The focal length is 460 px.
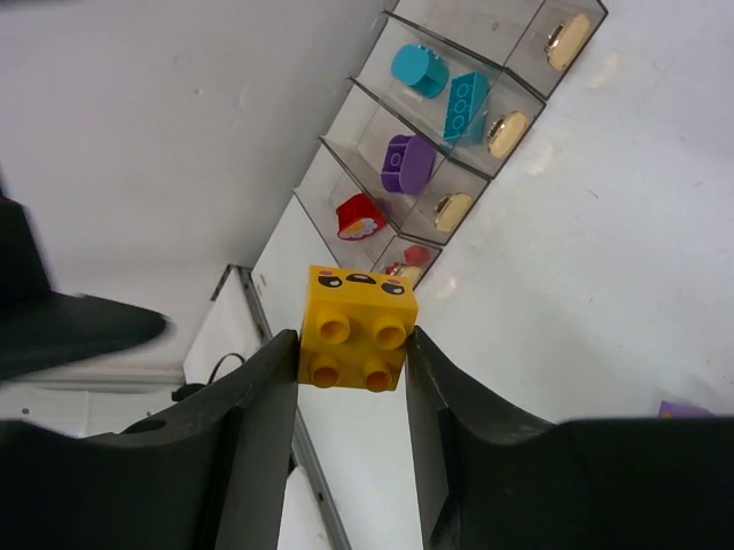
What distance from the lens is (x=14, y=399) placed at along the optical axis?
2.293ft

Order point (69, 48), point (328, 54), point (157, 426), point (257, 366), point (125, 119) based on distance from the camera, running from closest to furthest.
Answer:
point (157, 426), point (257, 366), point (69, 48), point (125, 119), point (328, 54)

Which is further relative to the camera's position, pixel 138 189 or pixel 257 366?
pixel 138 189

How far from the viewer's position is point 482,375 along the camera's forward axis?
396 millimetres

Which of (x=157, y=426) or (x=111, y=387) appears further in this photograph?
(x=111, y=387)

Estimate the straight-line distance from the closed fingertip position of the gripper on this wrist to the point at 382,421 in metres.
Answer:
0.359

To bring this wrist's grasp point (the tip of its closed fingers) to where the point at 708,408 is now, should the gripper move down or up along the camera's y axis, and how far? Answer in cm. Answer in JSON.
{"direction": "down", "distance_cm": 5.9}

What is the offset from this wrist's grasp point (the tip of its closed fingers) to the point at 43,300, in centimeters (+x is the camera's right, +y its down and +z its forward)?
(-11.9, -1.1, 2.2)

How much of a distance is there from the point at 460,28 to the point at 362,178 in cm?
19.2

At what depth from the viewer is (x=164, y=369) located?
3.044 ft

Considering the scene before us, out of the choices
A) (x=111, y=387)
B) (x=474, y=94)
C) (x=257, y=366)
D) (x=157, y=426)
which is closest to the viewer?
(x=157, y=426)

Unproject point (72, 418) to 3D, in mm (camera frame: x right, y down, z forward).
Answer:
(-477, 226, 721)

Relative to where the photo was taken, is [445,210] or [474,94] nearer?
[445,210]

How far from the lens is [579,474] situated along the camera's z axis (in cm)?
3.3

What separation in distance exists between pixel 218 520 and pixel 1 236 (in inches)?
6.31

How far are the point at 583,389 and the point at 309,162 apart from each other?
20.25 inches

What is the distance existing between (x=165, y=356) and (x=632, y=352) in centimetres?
85.9

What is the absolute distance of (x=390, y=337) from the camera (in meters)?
0.131

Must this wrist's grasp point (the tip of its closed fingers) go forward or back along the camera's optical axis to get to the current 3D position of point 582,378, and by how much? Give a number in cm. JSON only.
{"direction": "forward", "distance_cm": 18.1}

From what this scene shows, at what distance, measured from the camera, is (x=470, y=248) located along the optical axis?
1.403ft

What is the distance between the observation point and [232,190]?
0.755m

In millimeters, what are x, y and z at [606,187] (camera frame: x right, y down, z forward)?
(178, -68, 338)

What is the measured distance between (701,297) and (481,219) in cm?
18.9

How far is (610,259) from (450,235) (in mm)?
153

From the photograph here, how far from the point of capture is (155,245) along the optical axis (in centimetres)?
75.4

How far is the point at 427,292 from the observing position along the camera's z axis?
0.461 meters

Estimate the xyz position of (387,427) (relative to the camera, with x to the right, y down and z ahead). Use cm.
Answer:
(1.9, 15.7, 47.5)
